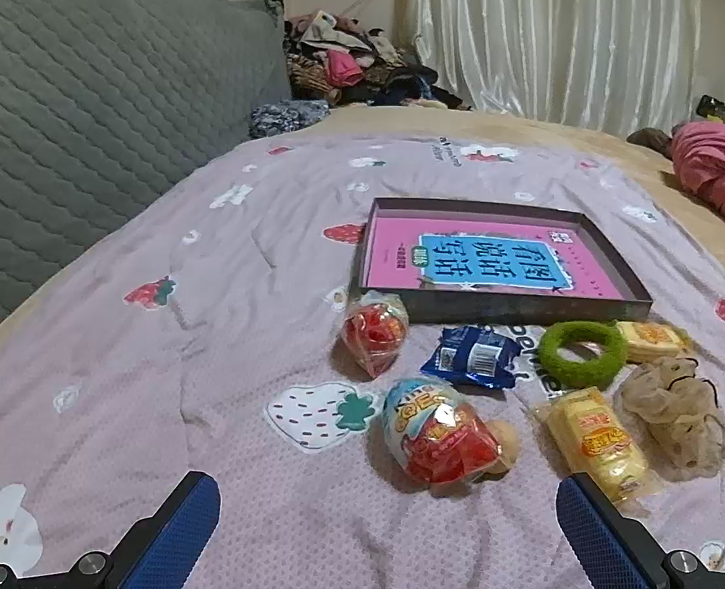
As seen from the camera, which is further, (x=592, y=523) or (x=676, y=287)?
(x=676, y=287)

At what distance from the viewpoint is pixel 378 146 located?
89.5 cm

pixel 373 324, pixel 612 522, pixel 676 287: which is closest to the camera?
pixel 612 522

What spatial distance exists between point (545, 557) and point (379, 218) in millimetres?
464

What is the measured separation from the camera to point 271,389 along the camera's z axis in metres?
0.291

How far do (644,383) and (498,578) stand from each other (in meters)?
0.179

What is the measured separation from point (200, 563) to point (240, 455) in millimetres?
79

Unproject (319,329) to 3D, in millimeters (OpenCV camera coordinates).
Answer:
(-38, 30, 357)

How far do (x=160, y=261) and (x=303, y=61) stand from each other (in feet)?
5.363

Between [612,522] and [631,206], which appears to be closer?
[612,522]

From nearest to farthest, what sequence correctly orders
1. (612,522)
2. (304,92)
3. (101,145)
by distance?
(612,522) → (101,145) → (304,92)

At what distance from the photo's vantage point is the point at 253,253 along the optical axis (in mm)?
479

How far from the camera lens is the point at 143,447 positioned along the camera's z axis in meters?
0.242

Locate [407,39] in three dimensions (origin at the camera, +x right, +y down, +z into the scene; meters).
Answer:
(0.253, -1.682, 2.254)

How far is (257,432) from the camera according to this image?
255 millimetres

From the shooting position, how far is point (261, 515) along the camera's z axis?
0.667ft

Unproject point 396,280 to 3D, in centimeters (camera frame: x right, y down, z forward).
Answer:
(3.5, -1.5, 42.4)

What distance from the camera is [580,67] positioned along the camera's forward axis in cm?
215.0

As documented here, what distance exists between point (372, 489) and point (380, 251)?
1.014ft

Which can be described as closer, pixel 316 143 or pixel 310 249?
pixel 310 249

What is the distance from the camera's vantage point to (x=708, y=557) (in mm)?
137

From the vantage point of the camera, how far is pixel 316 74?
1.662 meters

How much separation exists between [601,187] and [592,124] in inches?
88.38
